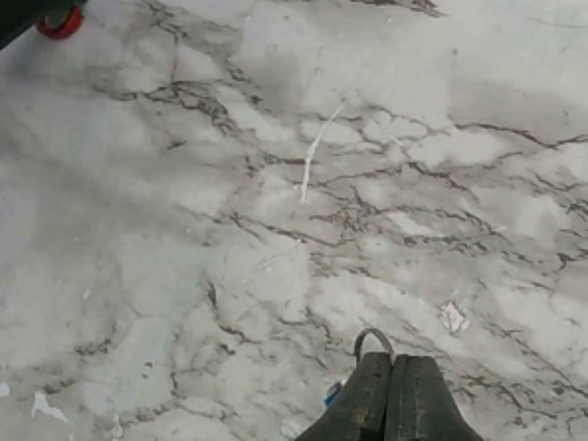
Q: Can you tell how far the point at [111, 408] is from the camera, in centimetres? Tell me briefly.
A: About 29.9 cm.
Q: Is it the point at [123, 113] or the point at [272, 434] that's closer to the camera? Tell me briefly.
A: the point at [272, 434]
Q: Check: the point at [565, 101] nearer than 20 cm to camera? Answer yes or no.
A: no
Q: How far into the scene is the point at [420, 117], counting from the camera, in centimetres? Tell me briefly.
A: Approximately 28.7 cm.
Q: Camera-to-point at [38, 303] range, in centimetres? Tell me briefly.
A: Around 32.2 cm.
